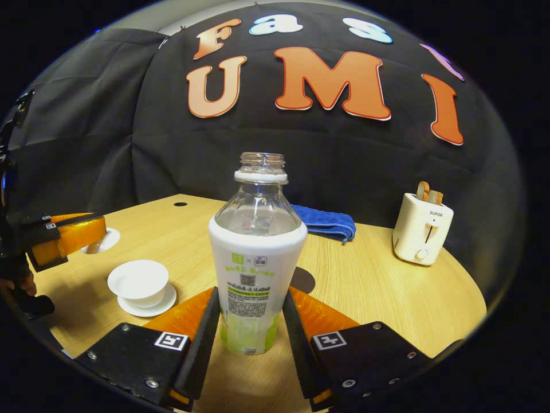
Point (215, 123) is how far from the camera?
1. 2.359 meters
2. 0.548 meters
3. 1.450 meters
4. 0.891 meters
2.
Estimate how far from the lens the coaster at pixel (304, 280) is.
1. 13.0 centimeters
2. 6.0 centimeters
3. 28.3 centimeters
3.
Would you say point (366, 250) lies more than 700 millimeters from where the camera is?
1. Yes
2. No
2.
